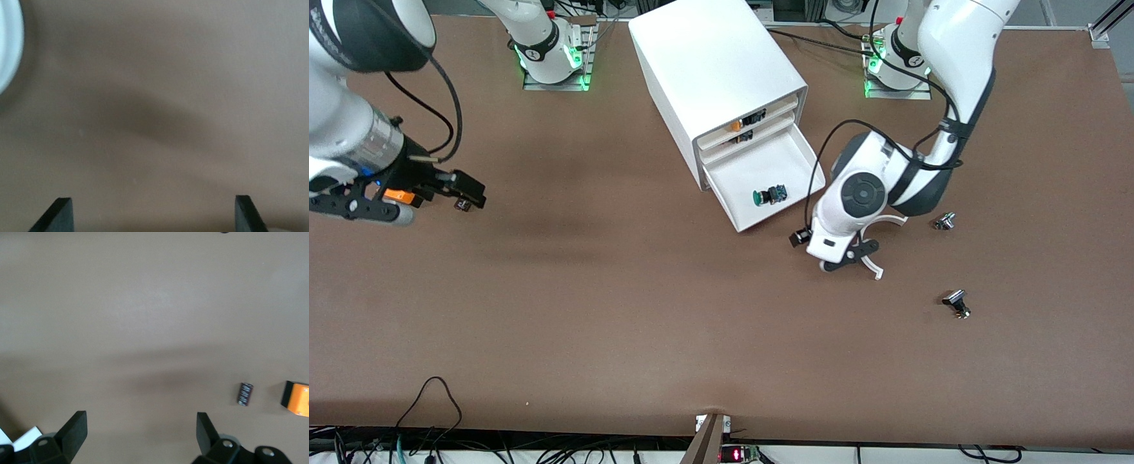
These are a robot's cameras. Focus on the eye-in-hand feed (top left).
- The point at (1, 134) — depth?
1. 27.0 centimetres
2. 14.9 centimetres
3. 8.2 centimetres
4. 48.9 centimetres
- 1. 27.0 centimetres
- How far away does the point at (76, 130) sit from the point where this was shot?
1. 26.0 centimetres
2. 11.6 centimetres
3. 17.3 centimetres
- 1. 26.0 centimetres
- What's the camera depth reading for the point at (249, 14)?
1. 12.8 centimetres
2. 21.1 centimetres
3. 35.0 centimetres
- 2. 21.1 centimetres
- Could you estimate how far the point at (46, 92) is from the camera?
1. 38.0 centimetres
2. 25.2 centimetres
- 2. 25.2 centimetres
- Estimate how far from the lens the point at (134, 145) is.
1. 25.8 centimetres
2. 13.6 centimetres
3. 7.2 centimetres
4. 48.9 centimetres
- 1. 25.8 centimetres
